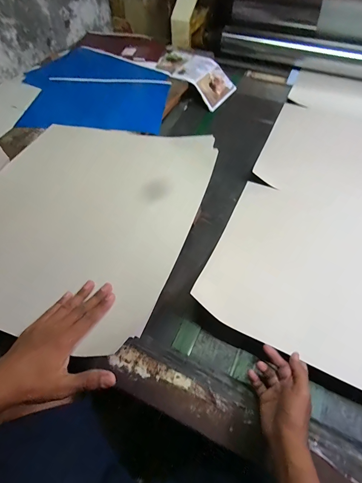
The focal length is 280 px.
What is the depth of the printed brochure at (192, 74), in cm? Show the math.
Opposite edges: (167, 49), (228, 98)
True size ~ 30.0 cm
Size in pixels = sqrt((228 - 167)**2 + (98 - 49)**2) = 78 px
Depth = focal length * true size / size in pixels = 280 * 30.0 / 78 = 107.7 cm
